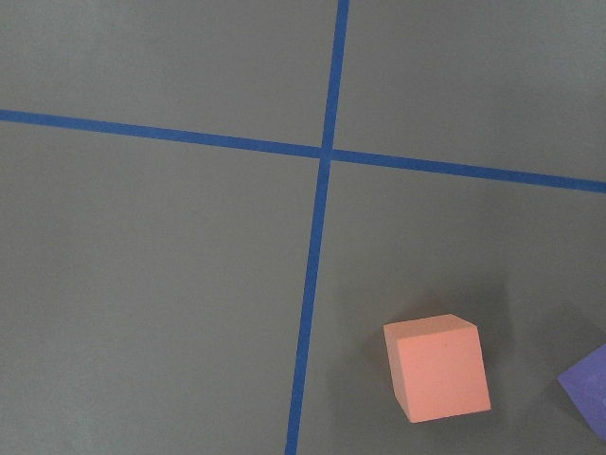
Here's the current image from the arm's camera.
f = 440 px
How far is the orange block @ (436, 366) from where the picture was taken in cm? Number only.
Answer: 31.7
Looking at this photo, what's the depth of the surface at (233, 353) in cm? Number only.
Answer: 38.0
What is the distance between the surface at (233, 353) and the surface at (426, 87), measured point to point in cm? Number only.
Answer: 28.6
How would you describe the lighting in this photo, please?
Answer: Rather dim, with soft shadows.
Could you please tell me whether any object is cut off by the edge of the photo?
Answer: Yes, a purple object is cut off by the right edge.
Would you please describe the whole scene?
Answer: A plain grey surface is marked with two blue lines that cross in the upper middle of the view. A salmon-pink block sits in the lower right area, and part of a purple object shows at the right edge. The rest of the surface is mostly empty.
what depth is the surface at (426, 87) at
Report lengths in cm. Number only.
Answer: 38.5
